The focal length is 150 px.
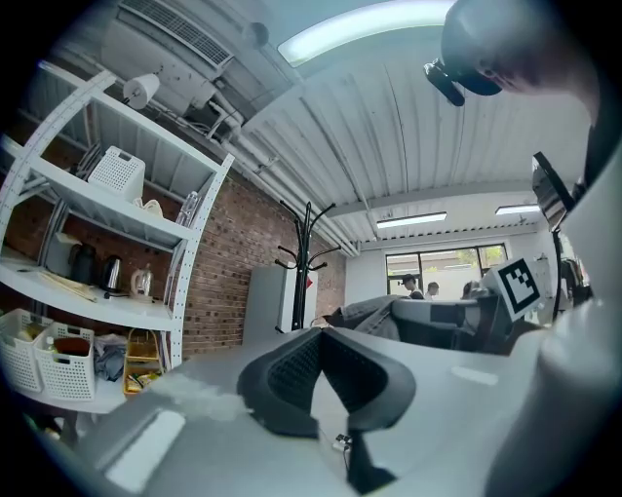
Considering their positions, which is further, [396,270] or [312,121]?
[396,270]

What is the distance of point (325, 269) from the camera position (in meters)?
3.023

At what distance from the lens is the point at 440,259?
9.715ft

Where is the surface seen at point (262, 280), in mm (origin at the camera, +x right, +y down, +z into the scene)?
(-466, 306, 1366)

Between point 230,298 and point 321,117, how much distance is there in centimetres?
202.5

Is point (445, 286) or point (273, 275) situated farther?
point (445, 286)

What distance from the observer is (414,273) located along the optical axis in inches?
127.35

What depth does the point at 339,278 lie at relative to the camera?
3.620 meters

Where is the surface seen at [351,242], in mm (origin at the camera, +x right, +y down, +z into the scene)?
(1096, -173, 3890)

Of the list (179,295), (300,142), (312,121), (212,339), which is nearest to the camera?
(179,295)

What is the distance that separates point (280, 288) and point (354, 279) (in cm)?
304.3

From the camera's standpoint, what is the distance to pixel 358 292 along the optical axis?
144.51 inches

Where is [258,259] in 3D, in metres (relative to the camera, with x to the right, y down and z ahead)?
(-0.616, 0.132, 1.682)

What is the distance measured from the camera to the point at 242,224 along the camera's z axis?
1546 mm

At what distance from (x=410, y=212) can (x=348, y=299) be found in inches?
102.15

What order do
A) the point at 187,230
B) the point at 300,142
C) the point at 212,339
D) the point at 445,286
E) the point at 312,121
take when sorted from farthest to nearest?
the point at 445,286 > the point at 300,142 > the point at 312,121 > the point at 212,339 > the point at 187,230

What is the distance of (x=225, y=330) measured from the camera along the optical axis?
3.951 ft

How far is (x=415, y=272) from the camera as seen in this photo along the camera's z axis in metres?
3.224

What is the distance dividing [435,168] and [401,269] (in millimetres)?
2681

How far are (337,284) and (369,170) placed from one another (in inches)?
102.03

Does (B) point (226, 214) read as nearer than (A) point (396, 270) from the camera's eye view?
Yes

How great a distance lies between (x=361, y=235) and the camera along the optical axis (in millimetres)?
3560

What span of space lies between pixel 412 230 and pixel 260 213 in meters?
3.247
